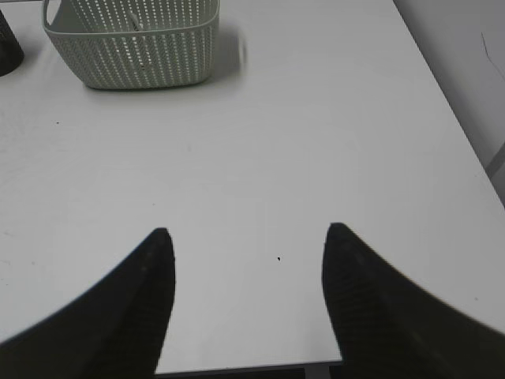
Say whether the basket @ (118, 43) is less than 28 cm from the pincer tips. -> No.
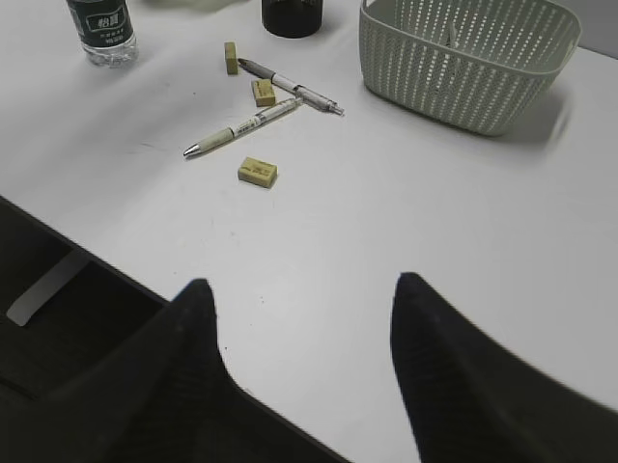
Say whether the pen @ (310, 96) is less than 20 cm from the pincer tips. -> No.
